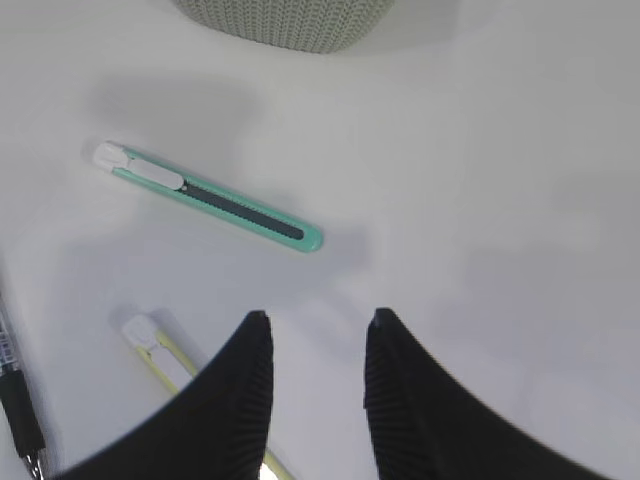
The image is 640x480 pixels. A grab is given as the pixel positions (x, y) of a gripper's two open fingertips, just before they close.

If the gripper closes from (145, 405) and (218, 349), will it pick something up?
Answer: Yes

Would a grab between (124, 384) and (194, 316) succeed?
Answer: Yes

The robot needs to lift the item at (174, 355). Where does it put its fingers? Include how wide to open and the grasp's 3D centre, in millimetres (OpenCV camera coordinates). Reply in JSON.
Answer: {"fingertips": [[129, 376], [189, 323]], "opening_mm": 37, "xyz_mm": [-81, 64, 248]}

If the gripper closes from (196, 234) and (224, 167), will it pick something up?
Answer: Yes

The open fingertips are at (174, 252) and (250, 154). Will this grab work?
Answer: Yes

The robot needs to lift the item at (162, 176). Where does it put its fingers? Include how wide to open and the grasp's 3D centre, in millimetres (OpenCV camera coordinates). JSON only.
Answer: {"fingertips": [[197, 231], [226, 171]], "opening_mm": 38, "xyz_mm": [-61, -11, 271]}

